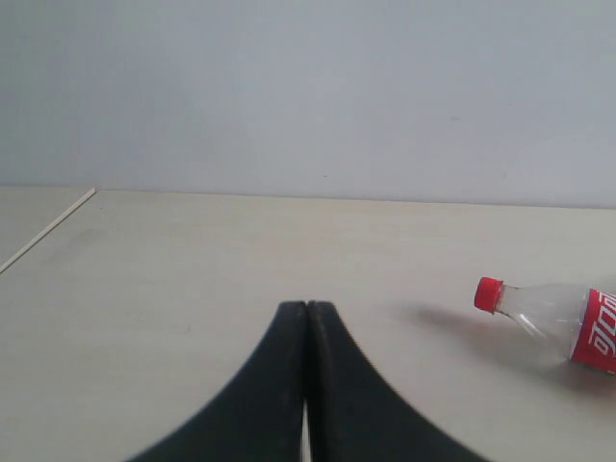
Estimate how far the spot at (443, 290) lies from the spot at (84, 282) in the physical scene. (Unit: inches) 14.6
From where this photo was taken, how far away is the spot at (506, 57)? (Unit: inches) 21.6
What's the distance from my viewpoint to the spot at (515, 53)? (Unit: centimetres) 54.5
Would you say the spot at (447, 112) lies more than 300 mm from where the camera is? Yes.
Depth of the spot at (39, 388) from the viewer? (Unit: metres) 0.374
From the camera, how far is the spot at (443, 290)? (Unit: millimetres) 477
